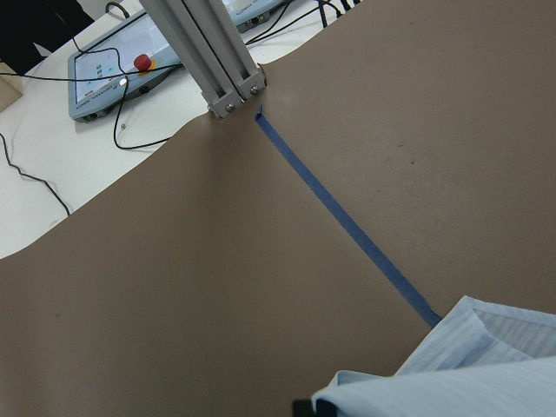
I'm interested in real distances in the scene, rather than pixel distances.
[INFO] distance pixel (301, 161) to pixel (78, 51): 704 mm
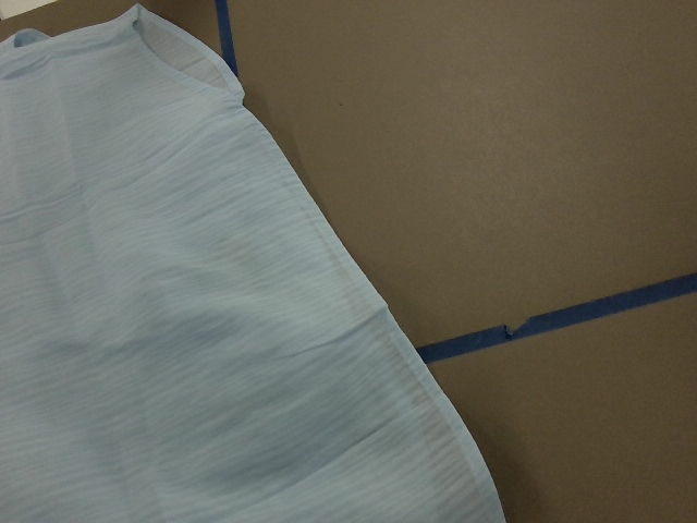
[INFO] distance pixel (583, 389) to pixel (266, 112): 273 mm
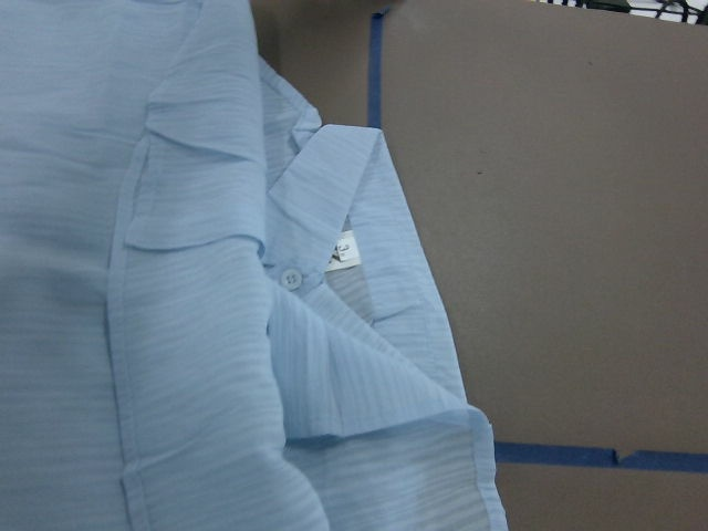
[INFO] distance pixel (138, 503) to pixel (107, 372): 65 mm
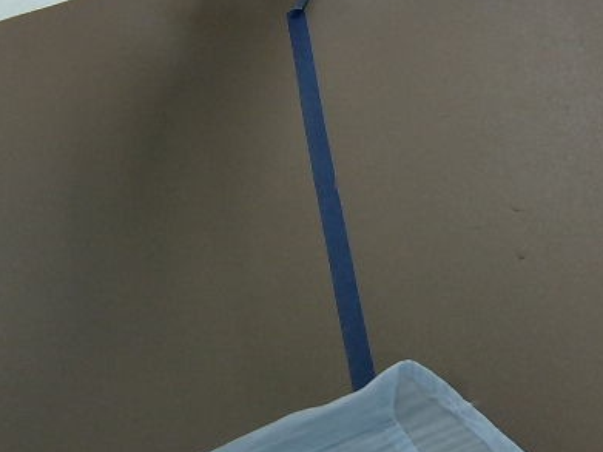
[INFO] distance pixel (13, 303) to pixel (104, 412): 75 mm
